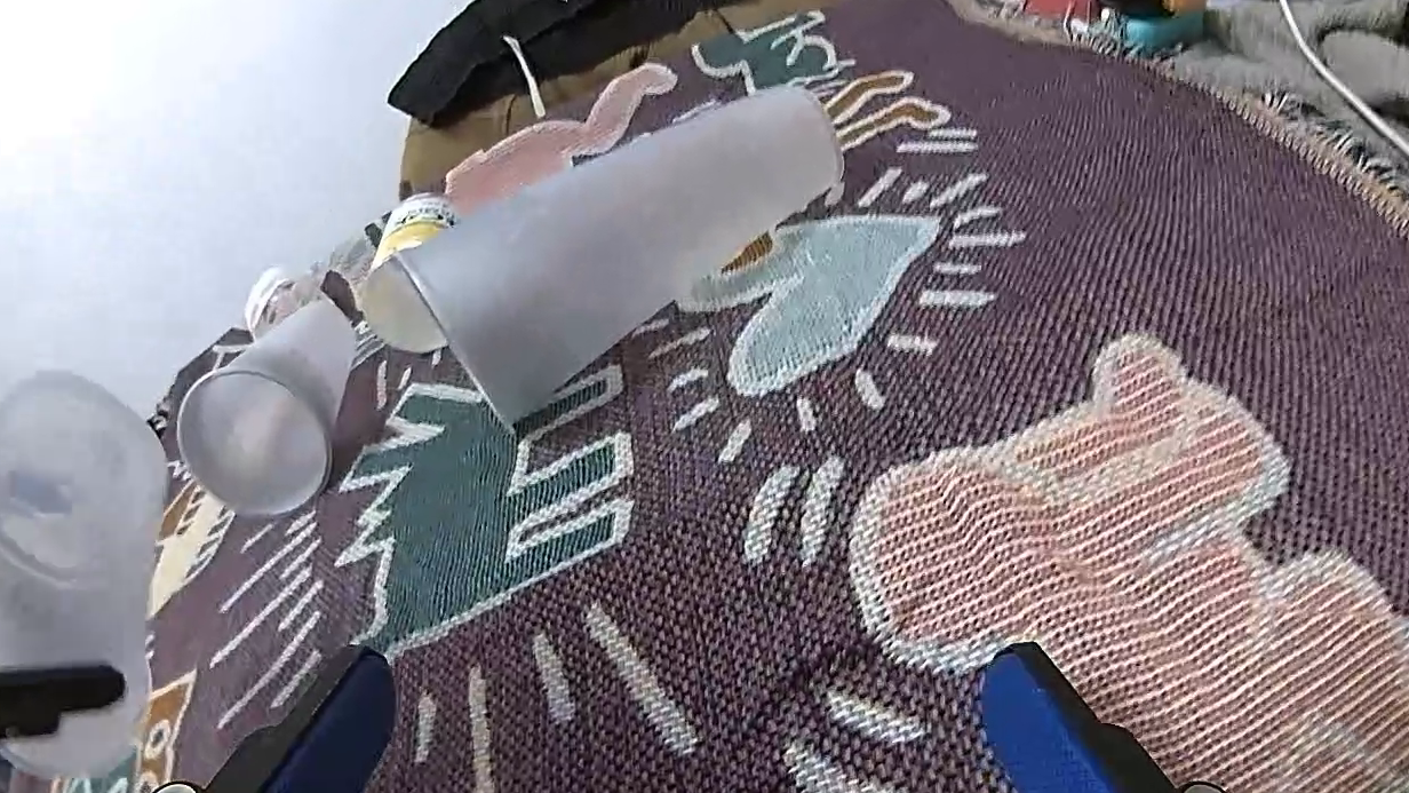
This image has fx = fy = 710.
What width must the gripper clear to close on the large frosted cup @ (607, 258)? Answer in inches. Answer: Maybe 2.6 inches.
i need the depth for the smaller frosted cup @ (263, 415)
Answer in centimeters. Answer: It's about 30.6 centimeters away.
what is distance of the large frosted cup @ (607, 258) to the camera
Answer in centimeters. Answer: Its depth is about 25.5 centimeters.
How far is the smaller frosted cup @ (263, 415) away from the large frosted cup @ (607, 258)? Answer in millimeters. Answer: The distance is about 197 millimeters.
